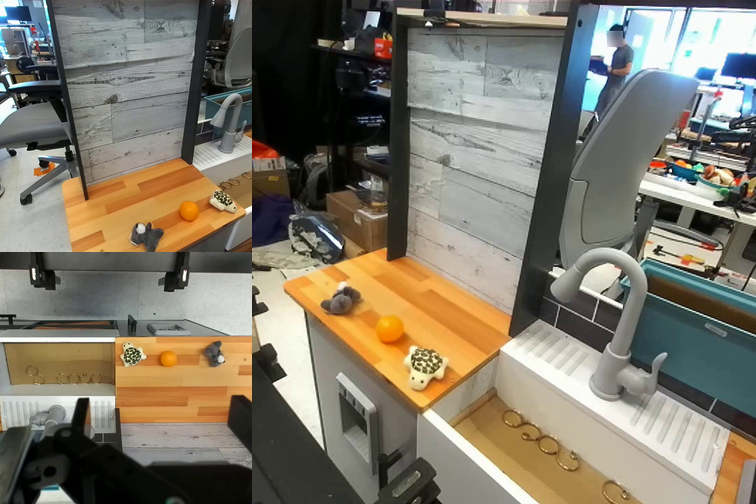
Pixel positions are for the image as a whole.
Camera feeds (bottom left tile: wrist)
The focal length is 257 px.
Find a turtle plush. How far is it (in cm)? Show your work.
Position in the image: (132, 353)
Opposite edges: (125, 342), (137, 363)
Size in the image = sqrt((137 - 125)^2 + (363 - 342)^2) = 24 px
True size ≈ 6.3 cm
Depth = focal length * true size / size in the image = 257 * 6.3 / 24 = 67.5 cm
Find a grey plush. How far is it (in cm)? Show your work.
Position in the image: (214, 353)
Opposite edges: (211, 343), (216, 366)
Size in the image = sqrt((216 - 211)^2 + (366 - 343)^2) = 24 px
True size ≈ 6.1 cm
Depth = focal length * true size / size in the image = 257 * 6.1 / 24 = 65.3 cm
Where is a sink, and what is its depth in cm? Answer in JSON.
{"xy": [58, 332], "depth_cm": 75.8}
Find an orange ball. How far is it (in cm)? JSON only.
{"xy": [168, 358], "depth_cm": 66.1}
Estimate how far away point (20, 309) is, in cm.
121.3
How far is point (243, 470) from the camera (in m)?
0.09
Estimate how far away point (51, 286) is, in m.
0.56
